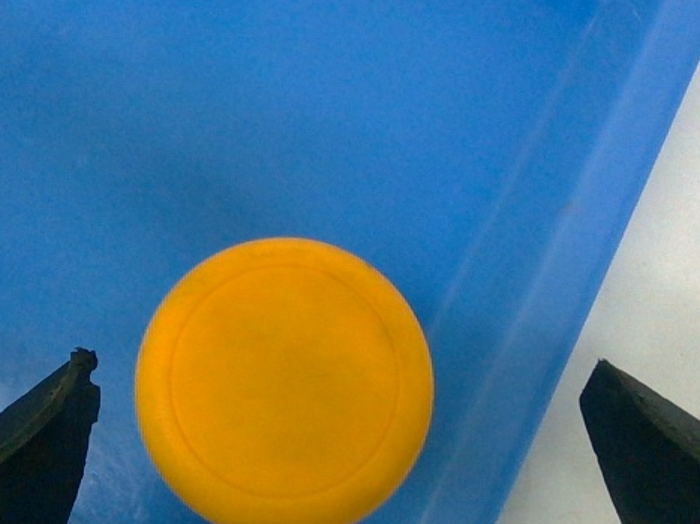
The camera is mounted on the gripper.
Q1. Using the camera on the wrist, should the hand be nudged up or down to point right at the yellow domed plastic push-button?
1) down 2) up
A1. 2)

